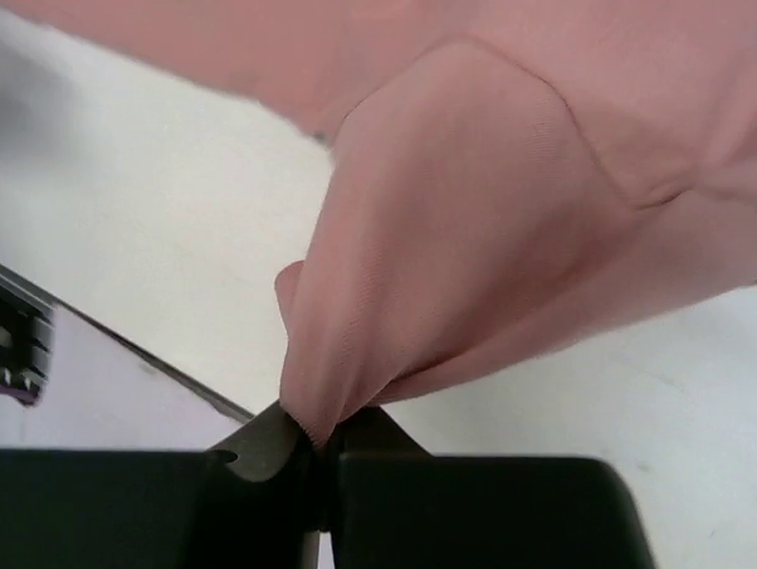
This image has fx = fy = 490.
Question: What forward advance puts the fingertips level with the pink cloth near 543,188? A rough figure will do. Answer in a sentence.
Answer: The along-axis distance from the fingertips to the pink cloth near 543,188 works out to 0.08 m.

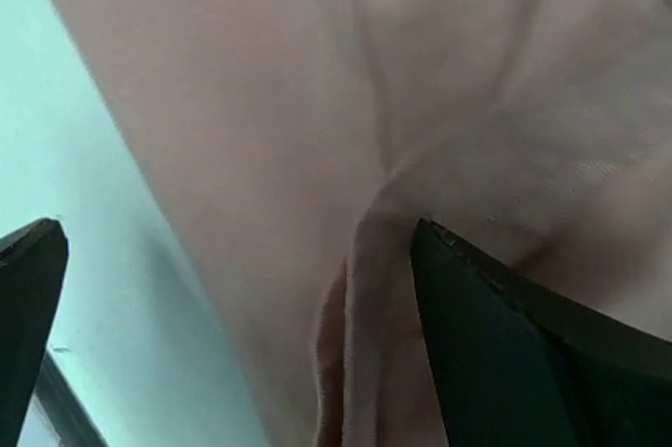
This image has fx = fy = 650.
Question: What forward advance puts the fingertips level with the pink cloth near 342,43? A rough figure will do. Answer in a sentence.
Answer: The along-axis distance from the fingertips to the pink cloth near 342,43 works out to 0.05 m.

